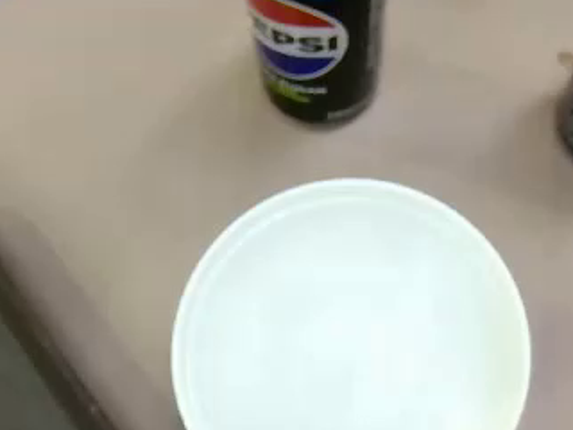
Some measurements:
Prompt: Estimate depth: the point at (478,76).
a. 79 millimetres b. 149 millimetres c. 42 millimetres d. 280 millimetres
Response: d

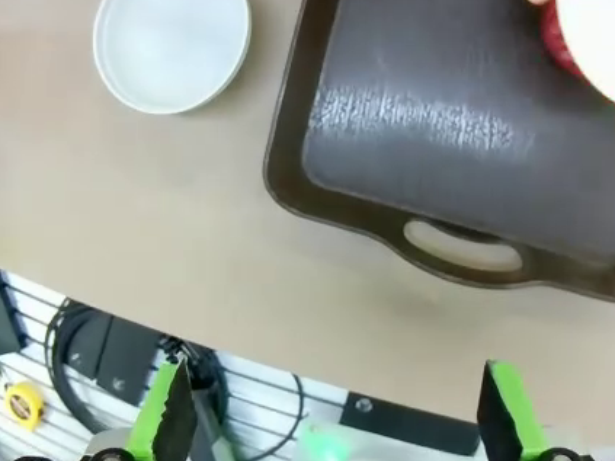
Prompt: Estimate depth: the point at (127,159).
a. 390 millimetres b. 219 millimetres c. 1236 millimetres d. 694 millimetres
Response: a

